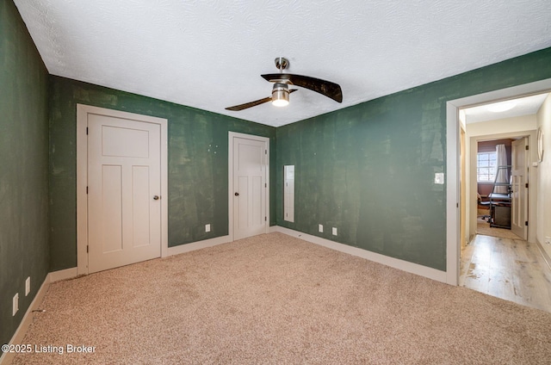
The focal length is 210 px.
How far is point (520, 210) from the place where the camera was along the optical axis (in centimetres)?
425

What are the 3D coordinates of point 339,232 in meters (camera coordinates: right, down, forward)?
(1.11, 0.87, 3.66)

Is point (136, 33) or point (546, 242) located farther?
point (546, 242)

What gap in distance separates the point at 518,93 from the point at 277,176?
371 centimetres

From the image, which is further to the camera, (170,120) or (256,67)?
(170,120)

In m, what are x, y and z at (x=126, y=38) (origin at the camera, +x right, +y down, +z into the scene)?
(-1.26, -1.22, 1.80)

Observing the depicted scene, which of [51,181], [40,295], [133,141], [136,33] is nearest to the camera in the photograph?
[136,33]

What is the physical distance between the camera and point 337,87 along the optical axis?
2.01 metres

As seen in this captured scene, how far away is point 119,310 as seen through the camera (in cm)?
198

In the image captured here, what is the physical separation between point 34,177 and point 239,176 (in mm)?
2737

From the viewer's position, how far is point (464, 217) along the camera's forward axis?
152 inches

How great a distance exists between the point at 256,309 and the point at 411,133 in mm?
2824

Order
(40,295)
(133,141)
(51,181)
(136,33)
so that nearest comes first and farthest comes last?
(136,33) → (40,295) → (51,181) → (133,141)

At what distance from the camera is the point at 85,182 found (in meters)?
2.67

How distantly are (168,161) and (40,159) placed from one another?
1.37m

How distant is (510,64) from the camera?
6.92ft

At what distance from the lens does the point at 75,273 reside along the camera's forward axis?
103 inches

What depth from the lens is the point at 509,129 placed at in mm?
4004

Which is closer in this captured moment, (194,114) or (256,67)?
(256,67)

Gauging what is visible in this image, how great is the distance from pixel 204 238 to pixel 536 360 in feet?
12.5

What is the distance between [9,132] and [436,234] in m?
4.11

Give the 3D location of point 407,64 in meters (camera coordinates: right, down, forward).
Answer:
(1.37, -1.23, 2.20)

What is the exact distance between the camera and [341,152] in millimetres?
3635
